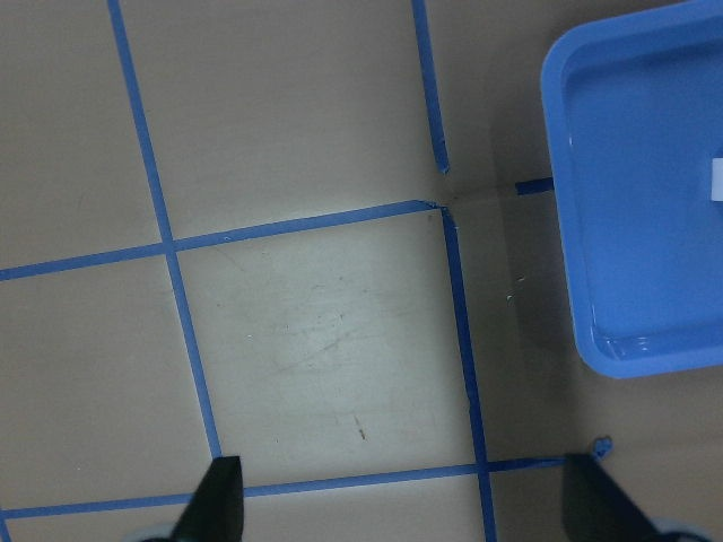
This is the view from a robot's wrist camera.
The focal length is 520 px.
Gripper needs to go left or right to reach the blue tray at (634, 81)?
[1] left
[2] right
[2] right

How far ahead along the tool axis is the blue tray from the TCP?
[1] 0.597 m
[2] 0.171 m
[3] 0.260 m
[4] 0.394 m
[3] 0.260 m

